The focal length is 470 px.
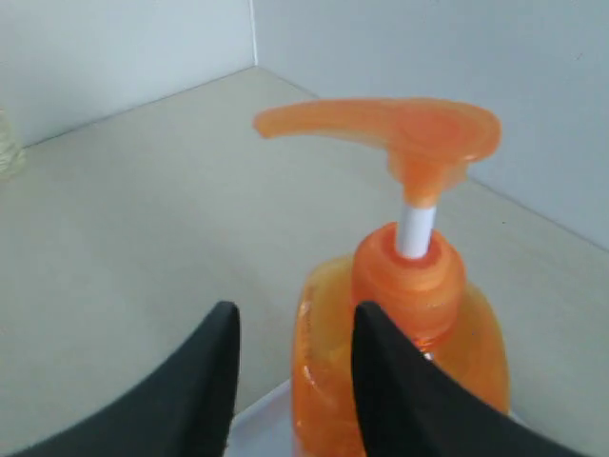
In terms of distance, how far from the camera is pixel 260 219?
52.8 centimetres

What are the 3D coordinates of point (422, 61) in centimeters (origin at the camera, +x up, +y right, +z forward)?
(17.1, 14.1, 56.0)

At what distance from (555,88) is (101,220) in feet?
1.621

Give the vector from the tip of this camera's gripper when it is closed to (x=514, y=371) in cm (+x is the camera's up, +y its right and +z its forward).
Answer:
(-10.1, 17.0, 25.9)

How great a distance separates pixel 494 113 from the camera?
0.518 m

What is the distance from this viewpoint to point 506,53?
47.7 cm

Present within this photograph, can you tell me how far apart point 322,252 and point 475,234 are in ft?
0.541

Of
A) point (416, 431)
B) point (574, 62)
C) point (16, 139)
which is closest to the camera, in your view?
point (416, 431)

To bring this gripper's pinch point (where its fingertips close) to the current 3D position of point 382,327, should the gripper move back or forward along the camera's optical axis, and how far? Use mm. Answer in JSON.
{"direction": "back", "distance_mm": 20}

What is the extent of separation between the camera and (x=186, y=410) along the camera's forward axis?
6.9cm

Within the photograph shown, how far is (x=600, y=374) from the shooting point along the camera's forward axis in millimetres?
376

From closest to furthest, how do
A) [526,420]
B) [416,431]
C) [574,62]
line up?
[416,431] → [526,420] → [574,62]

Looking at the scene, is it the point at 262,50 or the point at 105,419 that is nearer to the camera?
the point at 105,419

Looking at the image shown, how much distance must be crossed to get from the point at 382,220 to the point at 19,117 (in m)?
0.487

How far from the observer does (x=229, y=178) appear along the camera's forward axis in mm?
588

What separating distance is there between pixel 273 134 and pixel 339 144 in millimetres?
92

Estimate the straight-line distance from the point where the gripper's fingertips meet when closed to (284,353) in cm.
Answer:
29.3

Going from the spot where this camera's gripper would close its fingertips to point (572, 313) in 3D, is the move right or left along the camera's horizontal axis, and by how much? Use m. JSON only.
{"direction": "right", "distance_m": 0.241}

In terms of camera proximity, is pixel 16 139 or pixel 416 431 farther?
pixel 16 139

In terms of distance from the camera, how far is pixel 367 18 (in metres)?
0.594

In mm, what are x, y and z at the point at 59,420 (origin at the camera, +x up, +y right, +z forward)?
(-163, -185, 359)

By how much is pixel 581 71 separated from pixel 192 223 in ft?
1.358

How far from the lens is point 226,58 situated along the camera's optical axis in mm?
792

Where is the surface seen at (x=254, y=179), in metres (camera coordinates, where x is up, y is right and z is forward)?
(0.033, -0.061, 0.587)

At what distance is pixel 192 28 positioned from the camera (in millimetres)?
720

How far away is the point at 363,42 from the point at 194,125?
268mm

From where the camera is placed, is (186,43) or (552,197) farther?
(186,43)
